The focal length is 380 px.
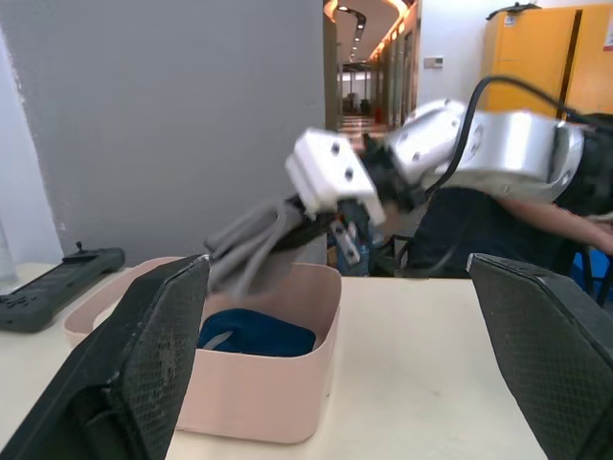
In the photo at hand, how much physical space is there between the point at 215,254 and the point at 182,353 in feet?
0.716

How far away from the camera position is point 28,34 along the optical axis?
65.6cm

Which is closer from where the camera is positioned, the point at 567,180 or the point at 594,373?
the point at 594,373

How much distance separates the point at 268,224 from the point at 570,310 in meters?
0.229

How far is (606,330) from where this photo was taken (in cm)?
6.2

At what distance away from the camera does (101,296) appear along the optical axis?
0.393 metres

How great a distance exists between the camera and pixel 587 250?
101.5 cm

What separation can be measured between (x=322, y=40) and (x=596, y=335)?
63.9 centimetres

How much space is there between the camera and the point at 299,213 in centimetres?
27.5

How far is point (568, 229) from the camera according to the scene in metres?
0.919

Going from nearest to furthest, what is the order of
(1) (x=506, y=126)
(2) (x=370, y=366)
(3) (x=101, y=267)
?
(1) (x=506, y=126) < (2) (x=370, y=366) < (3) (x=101, y=267)

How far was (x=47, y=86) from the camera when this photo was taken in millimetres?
681

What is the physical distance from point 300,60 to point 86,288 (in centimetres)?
49.9

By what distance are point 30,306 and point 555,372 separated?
583 millimetres

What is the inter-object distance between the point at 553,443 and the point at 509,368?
0.017 meters

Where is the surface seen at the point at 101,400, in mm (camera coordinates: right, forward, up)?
(-30, 56, -26)

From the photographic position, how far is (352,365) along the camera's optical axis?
0.401 meters

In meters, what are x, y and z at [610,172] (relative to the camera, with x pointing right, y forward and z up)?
(0.223, 0.272, 0.040)

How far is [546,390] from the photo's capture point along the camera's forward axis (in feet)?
0.234

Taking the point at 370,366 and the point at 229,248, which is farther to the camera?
the point at 370,366

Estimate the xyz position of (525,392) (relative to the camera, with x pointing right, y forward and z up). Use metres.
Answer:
(0.046, 0.077, -0.034)

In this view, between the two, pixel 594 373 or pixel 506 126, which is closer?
pixel 594 373

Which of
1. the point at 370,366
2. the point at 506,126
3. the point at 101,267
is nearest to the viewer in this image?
the point at 506,126
